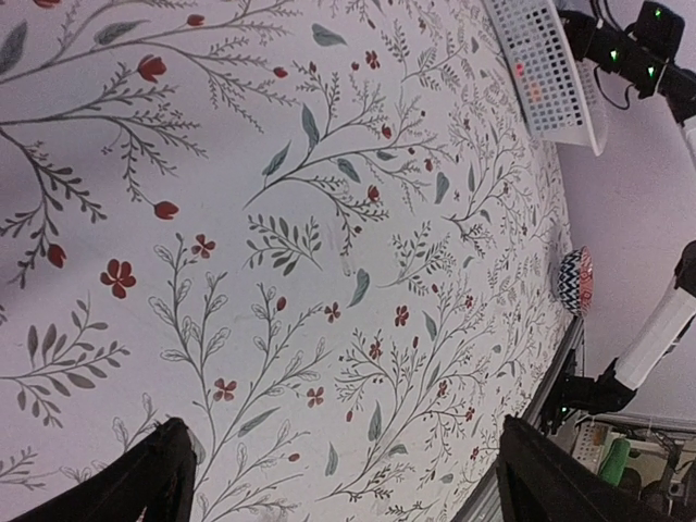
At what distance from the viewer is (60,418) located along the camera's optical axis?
12.2 centimetres

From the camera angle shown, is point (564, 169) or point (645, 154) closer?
point (645, 154)

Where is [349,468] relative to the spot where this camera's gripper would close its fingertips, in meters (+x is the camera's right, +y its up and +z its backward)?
(0.003, -0.101, -0.144)

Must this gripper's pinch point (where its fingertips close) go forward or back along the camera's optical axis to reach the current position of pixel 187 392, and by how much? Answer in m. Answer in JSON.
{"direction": "forward", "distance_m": 0.073}

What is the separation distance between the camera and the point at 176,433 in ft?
0.277

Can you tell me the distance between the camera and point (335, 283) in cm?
23.4

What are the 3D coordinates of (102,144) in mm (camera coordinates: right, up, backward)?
(-111, 51, -141)

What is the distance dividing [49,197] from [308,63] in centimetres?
17.4

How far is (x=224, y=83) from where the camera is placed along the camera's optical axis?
18.2cm

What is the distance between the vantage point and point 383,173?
26.6cm

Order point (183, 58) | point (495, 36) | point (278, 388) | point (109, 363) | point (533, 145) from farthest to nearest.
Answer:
1. point (533, 145)
2. point (495, 36)
3. point (278, 388)
4. point (183, 58)
5. point (109, 363)

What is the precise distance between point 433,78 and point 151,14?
0.841 feet

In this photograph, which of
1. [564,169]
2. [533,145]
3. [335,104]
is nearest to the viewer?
[335,104]

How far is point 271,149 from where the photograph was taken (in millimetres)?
203

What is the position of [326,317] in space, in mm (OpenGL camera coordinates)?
(-11, -38, -228)

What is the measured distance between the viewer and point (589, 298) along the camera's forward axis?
53.8 centimetres

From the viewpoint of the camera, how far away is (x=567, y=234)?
0.623 metres

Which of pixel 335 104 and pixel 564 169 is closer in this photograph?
pixel 335 104

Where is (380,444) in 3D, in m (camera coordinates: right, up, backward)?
(0.027, -0.145, -0.259)

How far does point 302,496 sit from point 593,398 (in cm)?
55.8

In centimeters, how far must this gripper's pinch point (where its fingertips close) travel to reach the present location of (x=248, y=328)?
11.1

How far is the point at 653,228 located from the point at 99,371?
825mm

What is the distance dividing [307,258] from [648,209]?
68.8 centimetres

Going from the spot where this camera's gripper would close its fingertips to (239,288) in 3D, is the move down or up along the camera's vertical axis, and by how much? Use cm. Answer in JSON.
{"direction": "up", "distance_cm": 3.4}

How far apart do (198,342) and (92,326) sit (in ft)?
0.176

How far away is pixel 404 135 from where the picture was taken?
0.285 meters
